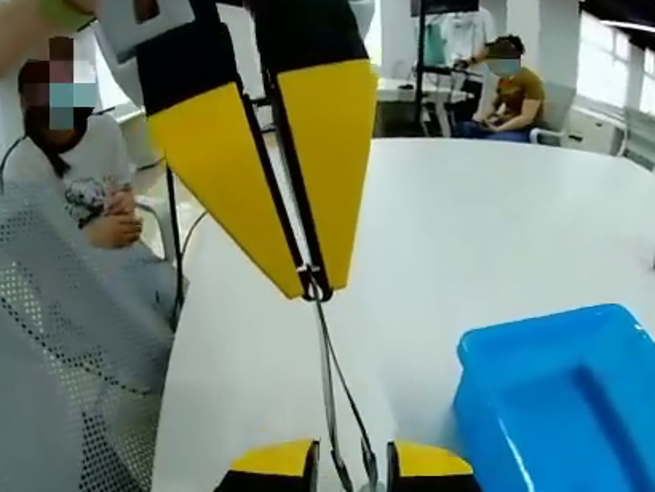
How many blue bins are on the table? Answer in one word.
One
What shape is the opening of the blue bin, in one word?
Rectangular
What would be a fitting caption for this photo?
Yellow-and-black gripper jaws hold a thin item above a white table, near a blue bin.
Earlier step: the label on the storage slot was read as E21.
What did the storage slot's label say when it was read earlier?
The storage slot's label said E21.
How much further from the lens than the blue container @ (585, 428) is the spot at (596, 115)?
Approximately 1967mm.
Range to the spot at (587, 77)?
3171mm, roughly.
